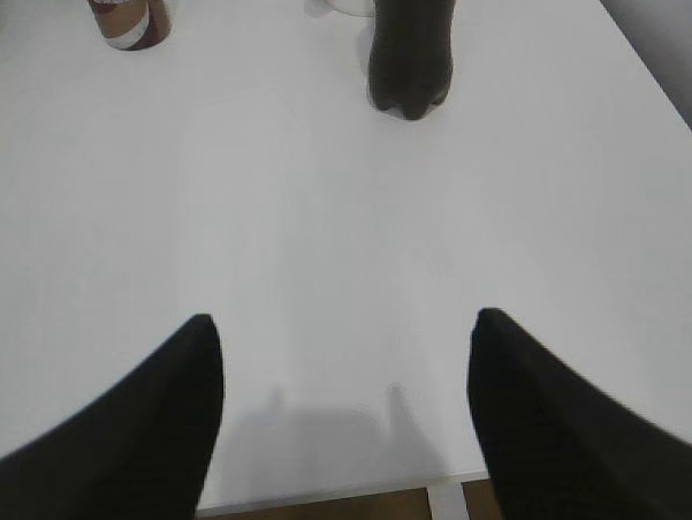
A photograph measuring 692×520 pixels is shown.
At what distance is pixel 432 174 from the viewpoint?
366mm

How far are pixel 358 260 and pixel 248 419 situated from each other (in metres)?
0.107

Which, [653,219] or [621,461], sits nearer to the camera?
[621,461]

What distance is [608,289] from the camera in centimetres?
31.5

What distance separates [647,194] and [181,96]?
12.84 inches

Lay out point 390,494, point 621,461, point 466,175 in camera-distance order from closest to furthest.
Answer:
point 621,461, point 390,494, point 466,175

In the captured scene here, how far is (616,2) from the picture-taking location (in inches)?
18.99

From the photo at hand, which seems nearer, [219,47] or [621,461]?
[621,461]

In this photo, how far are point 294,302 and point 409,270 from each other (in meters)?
0.069

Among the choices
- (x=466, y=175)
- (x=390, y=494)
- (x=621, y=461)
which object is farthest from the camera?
(x=466, y=175)

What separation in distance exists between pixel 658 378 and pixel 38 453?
0.958 feet

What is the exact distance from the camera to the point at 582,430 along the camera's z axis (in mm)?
76

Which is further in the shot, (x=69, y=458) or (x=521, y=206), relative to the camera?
(x=521, y=206)

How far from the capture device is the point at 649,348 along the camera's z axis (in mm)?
295

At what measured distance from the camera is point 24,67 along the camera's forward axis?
441 millimetres

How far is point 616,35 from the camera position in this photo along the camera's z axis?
439 millimetres

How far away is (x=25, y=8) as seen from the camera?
485 millimetres

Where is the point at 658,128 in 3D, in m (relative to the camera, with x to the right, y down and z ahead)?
(0.212, -0.089, 0.381)

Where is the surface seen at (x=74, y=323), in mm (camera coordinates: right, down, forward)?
(-148, 34, 314)

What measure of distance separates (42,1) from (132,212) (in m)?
0.270

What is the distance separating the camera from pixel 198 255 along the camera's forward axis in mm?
337

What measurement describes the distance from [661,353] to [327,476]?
7.13 inches

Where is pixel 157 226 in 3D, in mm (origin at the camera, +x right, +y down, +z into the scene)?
(-116, -21, 350)
